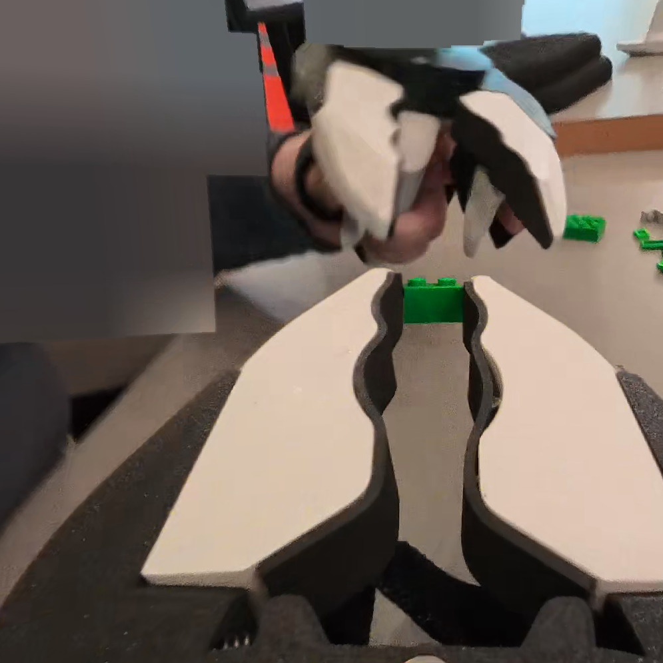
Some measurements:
Please verify whether the lens is less than 80 mm from the spot at <495, 303>.
no

As seen in the photo, which lies farther from the camera: the bright green brick at <434, 298> or the spot at <544, 196>?
the spot at <544, 196>

please estimate depth for the spot at <304, 530>
A rough figure will do.
about 70 mm

Estimate depth: the spot at <303, 382>. A rough figure will do.
about 93 mm

Is it the spot at <148, 541> or the spot at <294, 241> that's closer to the camera?
the spot at <148, 541>

What's the camera's distance to the spot at <501, 396>? A rough figure will do.
about 85 mm

